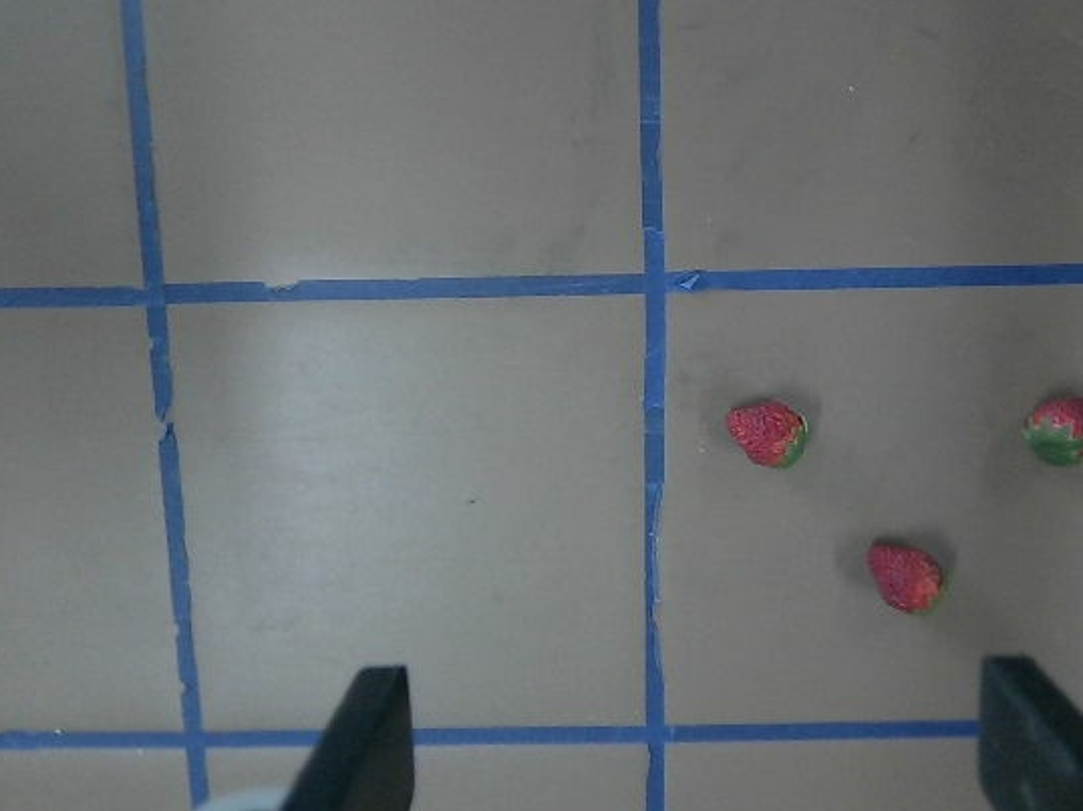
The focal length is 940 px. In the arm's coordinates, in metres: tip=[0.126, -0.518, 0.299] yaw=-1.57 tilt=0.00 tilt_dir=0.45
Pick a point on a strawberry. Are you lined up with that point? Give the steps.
Strawberry: at (769, 431)
Where the gripper would land: (650, 399)
Gap right in the image ≈ 0.055 m
Gap up in the image ≈ -0.013 m
Image right, in the arm's axes = (cos(yaw), sin(yaw)) = (cos(-1.57), sin(-1.57)) = (0.001, -1.000)
Image up, in the arm's axes = (-sin(yaw), cos(yaw)) = (1.000, 0.001)
Move = gap right × image right + gap up × image up = 0.055 × (0.001, -1.000) + (-0.013) × (1.000, 0.001) = (-0.013, -0.055) m
Goal = tip + move = (0.126, -0.518) + (-0.013, -0.055) = (0.113, -0.573) m
Length of the move = √((-0.013)² + (-0.055)²) = 0.057 m
Lined up (within 0.02 m)? 0.057 ≥ 0.02, so no
